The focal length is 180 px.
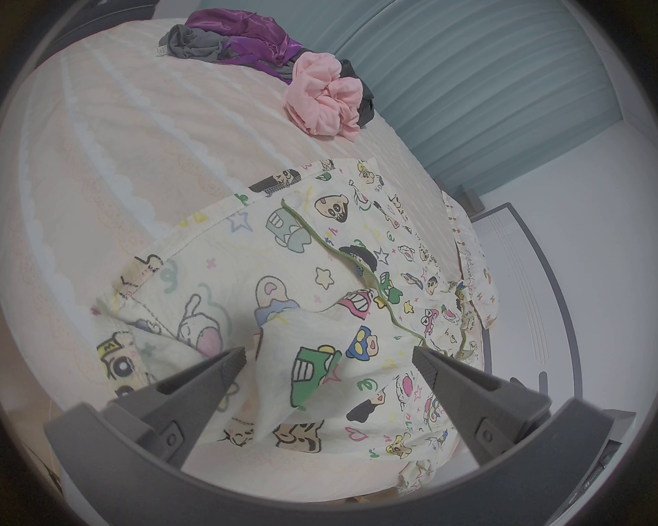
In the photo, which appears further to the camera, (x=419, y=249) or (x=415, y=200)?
(x=415, y=200)

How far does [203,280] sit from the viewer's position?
0.10m

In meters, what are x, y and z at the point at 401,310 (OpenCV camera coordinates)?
(0.097, 0.064, 0.223)

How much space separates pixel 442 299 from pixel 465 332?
0.492 ft

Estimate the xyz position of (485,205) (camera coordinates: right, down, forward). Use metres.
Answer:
(1.300, -0.473, 1.125)

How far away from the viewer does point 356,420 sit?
13.0 centimetres

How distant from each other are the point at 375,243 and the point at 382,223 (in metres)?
0.06

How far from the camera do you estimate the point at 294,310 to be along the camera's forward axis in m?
0.13

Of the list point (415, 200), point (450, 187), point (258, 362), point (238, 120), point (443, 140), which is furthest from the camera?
point (450, 187)

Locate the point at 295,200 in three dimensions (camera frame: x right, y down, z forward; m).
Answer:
(-0.034, -0.065, 0.176)

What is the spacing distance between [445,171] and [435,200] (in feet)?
2.84

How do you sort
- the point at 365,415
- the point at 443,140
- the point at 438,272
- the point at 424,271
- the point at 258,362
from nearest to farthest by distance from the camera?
the point at 258,362
the point at 365,415
the point at 424,271
the point at 438,272
the point at 443,140

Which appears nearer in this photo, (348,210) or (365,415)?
(365,415)

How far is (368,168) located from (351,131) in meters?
0.10

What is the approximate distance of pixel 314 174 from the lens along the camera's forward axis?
210mm

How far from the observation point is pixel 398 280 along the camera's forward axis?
0.24 metres

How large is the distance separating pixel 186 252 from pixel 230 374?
0.270ft

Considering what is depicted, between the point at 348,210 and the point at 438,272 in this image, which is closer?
the point at 348,210

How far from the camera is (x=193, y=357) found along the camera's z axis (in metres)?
0.08

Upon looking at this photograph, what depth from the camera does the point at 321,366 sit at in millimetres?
113

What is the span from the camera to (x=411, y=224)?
14.01 inches

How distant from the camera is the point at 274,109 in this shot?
0.22 meters

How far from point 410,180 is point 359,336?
1.975 feet
